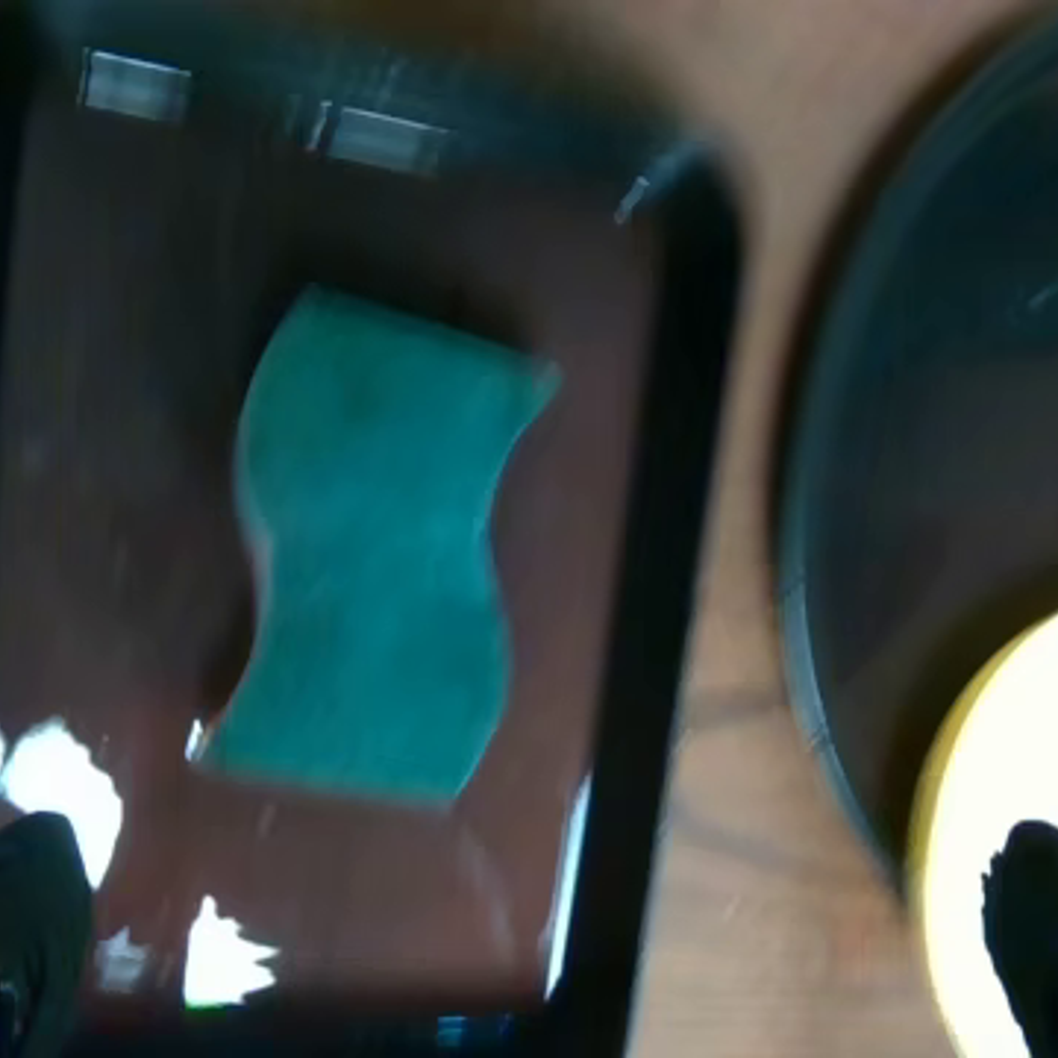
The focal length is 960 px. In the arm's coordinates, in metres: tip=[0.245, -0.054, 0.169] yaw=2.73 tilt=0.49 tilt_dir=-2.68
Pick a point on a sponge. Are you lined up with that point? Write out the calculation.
Sponge: at (374, 545)
Going straight down, the gripper lands at: (338, 616)
Gap right in the image: about 0.009 m
Gap up in the image: about 0.018 m
Image right, in the arm's axes = (cos(yaw), sin(yaw)) = (cos(2.73), sin(2.73)) = (-0.916, 0.400)
Image up, in the arm's axes = (-sin(yaw), cos(yaw)) = (-0.400, -0.916)
Move = gap right * image right + gap up * image up = 0.009 * (-0.916, 0.400) + 0.018 * (-0.400, -0.916) = (-0.015, -0.013) m
Target = tip + move = (0.245, -0.054) + (-0.015, -0.013) = (0.230, -0.067) m
Distance to move = sqrt((-0.015)^2 + (-0.013)^2) = 0.01985 m
Lined up (within 0.02 m)? 0.01985 < 0.02, so yes
